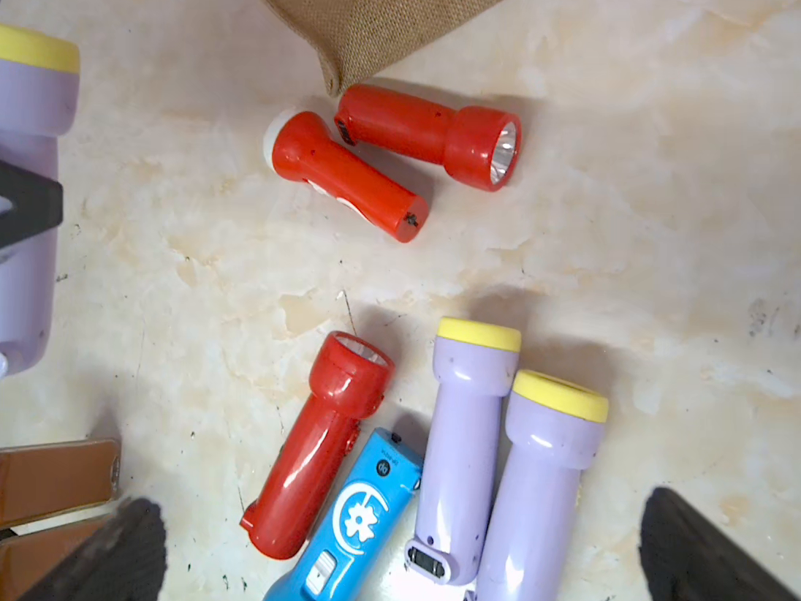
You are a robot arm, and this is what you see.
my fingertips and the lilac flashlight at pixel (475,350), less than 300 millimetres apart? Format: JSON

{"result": true}

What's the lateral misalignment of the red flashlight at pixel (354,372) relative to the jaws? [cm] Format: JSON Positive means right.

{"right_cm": -2.8}

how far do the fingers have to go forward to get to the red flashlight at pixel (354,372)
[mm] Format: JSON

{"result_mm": 152}

